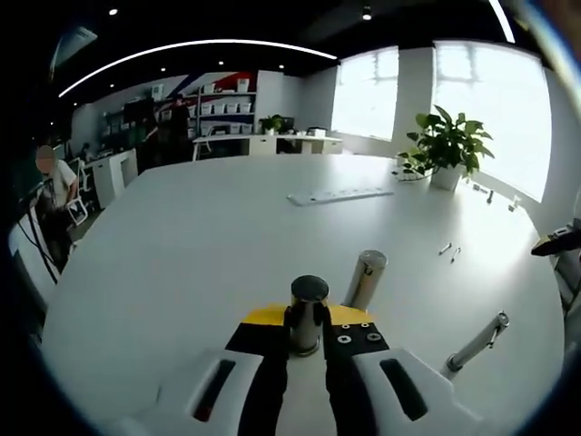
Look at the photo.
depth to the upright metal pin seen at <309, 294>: 3.7 inches
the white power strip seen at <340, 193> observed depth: 16.8 inches
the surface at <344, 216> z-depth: 12.7 inches
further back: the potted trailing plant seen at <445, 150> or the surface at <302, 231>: the potted trailing plant seen at <445, 150>
